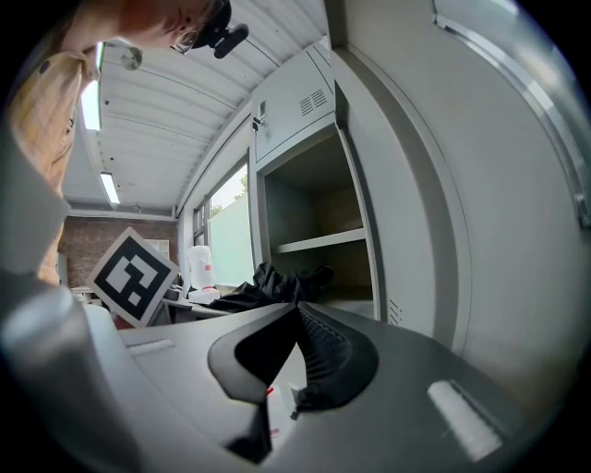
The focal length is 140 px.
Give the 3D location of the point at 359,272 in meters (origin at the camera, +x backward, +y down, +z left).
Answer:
(-0.558, 0.166, -0.269)

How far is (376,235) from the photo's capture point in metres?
0.18

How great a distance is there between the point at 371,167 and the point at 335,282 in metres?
0.56

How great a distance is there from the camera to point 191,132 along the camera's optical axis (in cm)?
142.8

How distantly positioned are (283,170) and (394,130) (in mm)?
344

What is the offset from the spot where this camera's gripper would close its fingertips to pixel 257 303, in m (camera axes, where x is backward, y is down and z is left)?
(-0.058, 0.036, 0.044)

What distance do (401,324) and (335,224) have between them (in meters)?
0.54

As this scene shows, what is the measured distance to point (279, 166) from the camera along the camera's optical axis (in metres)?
0.34

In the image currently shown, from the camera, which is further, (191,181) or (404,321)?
(191,181)

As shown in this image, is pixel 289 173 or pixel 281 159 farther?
pixel 289 173

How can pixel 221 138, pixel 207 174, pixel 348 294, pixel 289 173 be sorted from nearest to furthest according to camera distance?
pixel 289 173, pixel 348 294, pixel 221 138, pixel 207 174

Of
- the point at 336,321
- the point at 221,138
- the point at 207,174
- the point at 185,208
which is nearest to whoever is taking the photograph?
the point at 336,321

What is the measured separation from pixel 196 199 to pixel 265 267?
11.547ft

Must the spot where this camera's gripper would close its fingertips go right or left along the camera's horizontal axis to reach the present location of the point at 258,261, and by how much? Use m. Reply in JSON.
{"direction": "left", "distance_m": 0.091}

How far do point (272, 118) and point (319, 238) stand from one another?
0.36m

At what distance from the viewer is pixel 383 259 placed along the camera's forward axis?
17.3 centimetres

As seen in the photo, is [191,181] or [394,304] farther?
[191,181]

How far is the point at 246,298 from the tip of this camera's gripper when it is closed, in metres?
0.09

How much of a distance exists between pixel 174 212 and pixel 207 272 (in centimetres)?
356.0

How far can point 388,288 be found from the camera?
0.17m

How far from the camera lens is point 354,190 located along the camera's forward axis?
1.897ft

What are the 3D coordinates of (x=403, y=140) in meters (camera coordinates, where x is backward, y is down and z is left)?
(-0.063, -0.056, -0.064)

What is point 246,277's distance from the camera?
1.71 meters

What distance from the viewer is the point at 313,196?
638 mm

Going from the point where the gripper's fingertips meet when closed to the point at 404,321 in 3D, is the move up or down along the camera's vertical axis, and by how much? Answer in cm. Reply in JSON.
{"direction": "down", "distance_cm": 3.7}

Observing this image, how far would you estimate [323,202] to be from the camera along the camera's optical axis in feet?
2.18

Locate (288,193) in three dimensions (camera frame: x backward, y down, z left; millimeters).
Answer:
(-478, -143, 30)
